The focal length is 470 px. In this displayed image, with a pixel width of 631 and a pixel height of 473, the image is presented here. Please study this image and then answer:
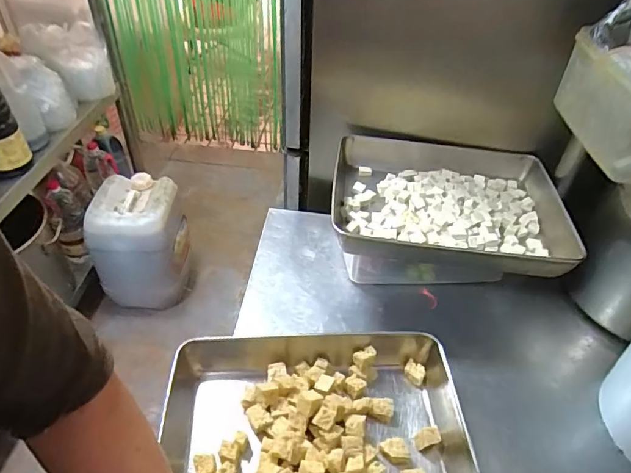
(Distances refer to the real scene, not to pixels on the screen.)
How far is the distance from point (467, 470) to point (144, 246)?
1079 millimetres

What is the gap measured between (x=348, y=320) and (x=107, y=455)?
0.43m

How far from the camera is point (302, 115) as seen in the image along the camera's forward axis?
85.0 centimetres

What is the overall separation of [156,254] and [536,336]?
40.80 inches

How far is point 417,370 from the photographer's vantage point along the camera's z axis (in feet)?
2.10

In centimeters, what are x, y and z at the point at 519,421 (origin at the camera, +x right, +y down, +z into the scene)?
(27.4, 24.9, 62.8)

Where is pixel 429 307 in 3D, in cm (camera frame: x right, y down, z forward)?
(18.2, 11.3, 74.5)

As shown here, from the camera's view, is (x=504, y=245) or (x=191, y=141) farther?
(x=191, y=141)

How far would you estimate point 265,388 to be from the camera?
0.60 m

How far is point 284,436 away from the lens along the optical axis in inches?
21.43

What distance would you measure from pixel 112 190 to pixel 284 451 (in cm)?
117.5

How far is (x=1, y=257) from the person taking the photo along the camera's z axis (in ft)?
0.86

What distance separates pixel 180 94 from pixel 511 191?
189.6cm

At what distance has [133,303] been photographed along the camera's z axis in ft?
4.87

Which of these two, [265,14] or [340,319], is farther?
[265,14]

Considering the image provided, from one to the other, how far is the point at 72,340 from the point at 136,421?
8.5cm

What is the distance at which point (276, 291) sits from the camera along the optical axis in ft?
2.48

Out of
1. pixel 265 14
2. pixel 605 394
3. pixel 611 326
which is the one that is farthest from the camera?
pixel 265 14

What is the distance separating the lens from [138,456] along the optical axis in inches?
14.12

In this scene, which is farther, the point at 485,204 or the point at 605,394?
the point at 485,204

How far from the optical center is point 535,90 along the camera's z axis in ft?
3.53

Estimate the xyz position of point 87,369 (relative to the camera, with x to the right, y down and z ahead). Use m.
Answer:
(-0.166, 0.097, 0.338)

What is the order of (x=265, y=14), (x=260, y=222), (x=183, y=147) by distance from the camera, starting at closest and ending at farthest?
(x=260, y=222) < (x=183, y=147) < (x=265, y=14)
